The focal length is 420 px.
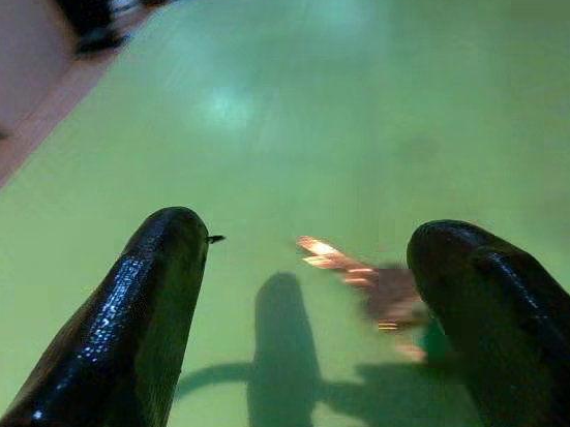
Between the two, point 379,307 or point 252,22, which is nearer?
point 379,307

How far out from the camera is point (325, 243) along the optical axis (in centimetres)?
16.1

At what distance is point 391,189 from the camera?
0.564ft

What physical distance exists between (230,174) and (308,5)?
186mm

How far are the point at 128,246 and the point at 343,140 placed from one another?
140 mm

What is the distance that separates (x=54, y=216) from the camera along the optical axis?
224mm

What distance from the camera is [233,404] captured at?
130 mm

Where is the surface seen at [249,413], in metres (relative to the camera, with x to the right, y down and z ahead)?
(-0.011, 0.059, 0.127)

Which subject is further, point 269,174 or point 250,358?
point 269,174

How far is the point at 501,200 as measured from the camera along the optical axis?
155 mm

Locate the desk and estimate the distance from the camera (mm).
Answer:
(384, 78), 227 mm

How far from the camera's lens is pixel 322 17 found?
300 mm

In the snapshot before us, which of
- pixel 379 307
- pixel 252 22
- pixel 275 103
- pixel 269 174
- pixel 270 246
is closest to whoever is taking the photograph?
pixel 379 307

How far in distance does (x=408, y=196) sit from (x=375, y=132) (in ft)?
0.148

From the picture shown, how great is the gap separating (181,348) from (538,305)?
0.064 metres

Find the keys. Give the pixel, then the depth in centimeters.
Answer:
[366, 285], 14.4 centimeters

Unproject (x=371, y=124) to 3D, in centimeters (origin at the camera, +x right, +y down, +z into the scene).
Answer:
(4.2, -4.3, 20.3)

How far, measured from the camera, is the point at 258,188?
19.3cm

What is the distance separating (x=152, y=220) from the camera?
89mm
